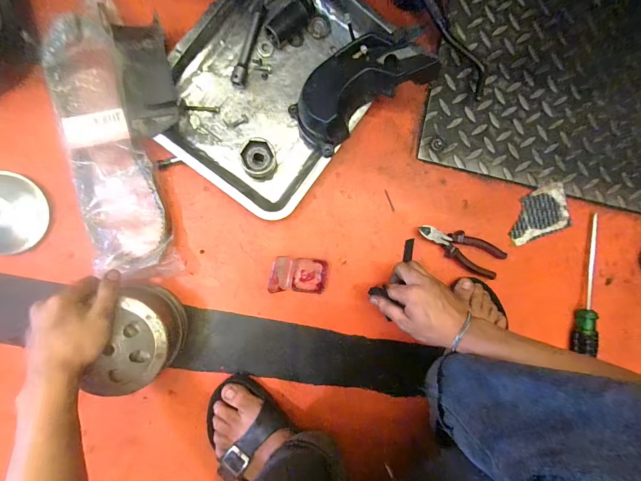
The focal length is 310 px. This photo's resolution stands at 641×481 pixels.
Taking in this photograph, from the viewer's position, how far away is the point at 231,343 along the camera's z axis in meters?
0.480

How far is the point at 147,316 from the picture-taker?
1.263 ft

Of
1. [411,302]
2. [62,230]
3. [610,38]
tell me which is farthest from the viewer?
[610,38]

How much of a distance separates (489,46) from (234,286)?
58.2cm

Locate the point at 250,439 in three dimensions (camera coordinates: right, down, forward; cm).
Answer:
(-10.0, 28.3, 43.6)

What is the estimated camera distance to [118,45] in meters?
0.412

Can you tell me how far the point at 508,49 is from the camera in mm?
528

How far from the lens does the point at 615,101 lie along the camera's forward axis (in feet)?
1.818

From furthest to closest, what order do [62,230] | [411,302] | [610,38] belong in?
1. [610,38]
2. [62,230]
3. [411,302]

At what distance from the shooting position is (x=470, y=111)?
517 mm

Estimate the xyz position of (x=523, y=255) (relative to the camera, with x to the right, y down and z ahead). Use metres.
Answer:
(0.364, 0.027, 0.549)

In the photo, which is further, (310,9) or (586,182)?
(586,182)

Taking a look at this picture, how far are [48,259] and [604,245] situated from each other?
926 millimetres

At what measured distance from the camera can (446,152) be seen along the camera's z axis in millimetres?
516

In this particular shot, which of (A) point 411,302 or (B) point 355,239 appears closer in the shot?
(A) point 411,302

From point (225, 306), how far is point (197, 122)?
0.285m

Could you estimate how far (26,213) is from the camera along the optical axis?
431 mm

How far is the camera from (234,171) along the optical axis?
0.476 m

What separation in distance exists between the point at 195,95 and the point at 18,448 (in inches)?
18.05

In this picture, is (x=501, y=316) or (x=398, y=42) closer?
(x=398, y=42)

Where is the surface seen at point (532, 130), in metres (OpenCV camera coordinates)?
(0.370, -0.191, 0.534)

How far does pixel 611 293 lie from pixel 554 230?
18.2 cm

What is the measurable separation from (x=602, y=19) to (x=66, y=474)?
3.208ft
